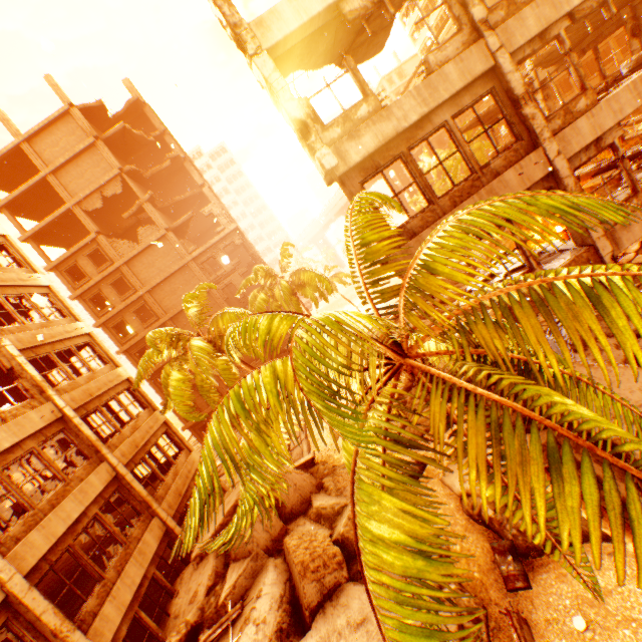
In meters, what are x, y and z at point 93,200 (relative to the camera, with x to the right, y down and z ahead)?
(-19.94, -10.61, 28.17)

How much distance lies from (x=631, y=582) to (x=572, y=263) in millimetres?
7140

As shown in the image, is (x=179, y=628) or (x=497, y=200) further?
(x=179, y=628)

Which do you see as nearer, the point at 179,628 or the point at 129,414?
the point at 179,628

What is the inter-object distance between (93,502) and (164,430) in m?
5.93

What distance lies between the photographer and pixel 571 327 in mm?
2887

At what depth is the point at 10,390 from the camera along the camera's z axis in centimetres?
1642

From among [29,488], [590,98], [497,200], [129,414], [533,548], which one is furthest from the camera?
[29,488]

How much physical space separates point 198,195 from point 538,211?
121 feet

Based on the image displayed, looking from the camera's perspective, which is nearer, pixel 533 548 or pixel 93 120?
pixel 533 548

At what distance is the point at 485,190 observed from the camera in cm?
828

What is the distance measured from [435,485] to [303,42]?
13148 millimetres

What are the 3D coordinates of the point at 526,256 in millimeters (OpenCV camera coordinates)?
(5572, -1757, 8719)

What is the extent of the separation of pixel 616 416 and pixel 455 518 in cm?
766

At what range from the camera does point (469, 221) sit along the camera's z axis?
279 cm

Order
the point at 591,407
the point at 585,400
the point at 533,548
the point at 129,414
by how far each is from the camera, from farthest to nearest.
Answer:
the point at 129,414
the point at 533,548
the point at 585,400
the point at 591,407

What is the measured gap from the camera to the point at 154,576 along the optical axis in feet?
37.5

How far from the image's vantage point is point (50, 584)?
1387cm

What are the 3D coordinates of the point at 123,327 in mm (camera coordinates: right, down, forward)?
(-19784, 654, 32219)

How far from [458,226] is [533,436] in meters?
1.78

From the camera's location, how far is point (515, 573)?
7.17 metres

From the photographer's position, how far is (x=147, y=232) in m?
28.9

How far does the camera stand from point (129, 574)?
10484 millimetres
